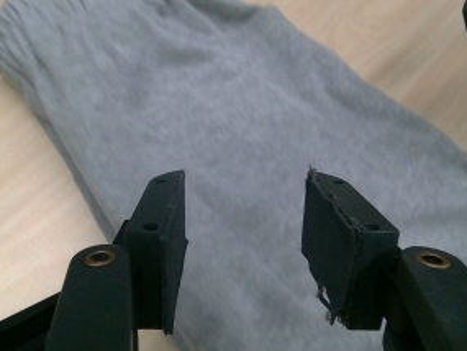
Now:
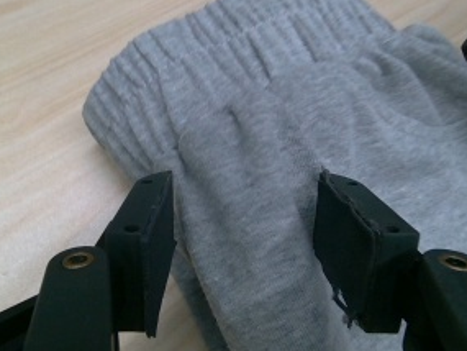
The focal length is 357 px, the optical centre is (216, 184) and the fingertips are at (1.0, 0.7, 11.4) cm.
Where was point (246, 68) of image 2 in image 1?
[71, 5]
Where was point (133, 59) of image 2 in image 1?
[7, 11]
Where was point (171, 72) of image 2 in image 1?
[28, 13]
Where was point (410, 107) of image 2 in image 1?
[189, 23]
